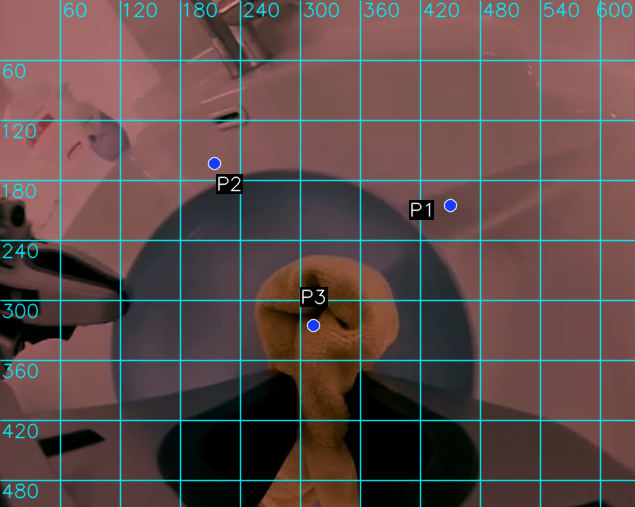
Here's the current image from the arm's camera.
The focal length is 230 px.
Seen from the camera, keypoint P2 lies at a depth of 251 mm.
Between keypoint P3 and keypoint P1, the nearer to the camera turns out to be keypoint P3.
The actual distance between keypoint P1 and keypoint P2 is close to 248 mm.
